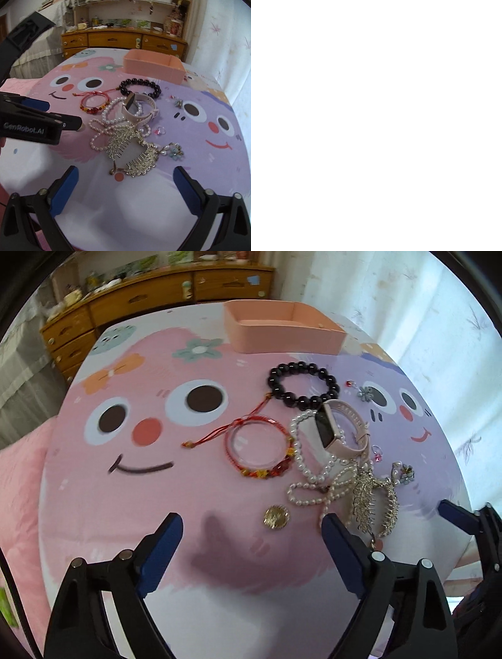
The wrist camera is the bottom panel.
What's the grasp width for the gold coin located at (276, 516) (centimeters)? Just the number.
2.0
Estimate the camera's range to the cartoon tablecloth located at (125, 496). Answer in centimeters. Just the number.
14.3
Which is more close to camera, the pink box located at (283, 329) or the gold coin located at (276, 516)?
gold coin
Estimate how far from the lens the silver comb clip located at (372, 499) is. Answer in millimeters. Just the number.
161
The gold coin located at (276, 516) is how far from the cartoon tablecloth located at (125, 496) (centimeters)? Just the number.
13.0
